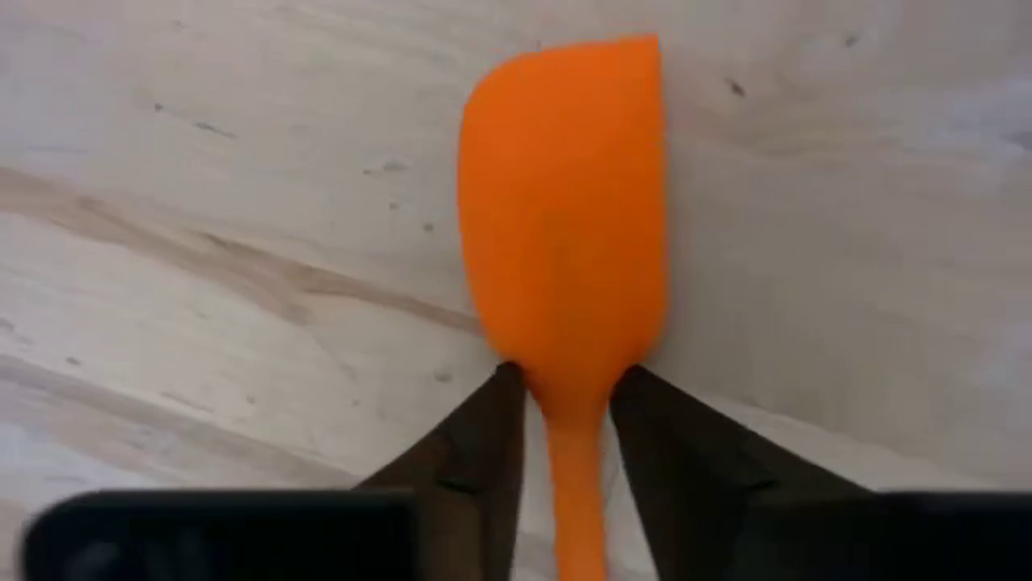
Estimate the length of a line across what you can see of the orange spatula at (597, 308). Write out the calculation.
Actual size: about 3.7 cm
Endpoints: (478, 311), (667, 307)
Size in pixels = sqrt((667 - 478)^2 + (311 - 307)^2) = 189 px
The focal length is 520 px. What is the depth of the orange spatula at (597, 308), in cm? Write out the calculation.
Depth = focal length * actual size / size in pixels = 520 * 3.7 / 189 = 10.2 cm
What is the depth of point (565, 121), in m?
0.096
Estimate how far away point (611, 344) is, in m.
0.104
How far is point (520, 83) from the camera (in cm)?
9.9
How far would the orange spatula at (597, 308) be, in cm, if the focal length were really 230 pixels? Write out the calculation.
Depth = focal length * actual size / size in pixels = 230 * 3.7 / 189 = 4.5 cm
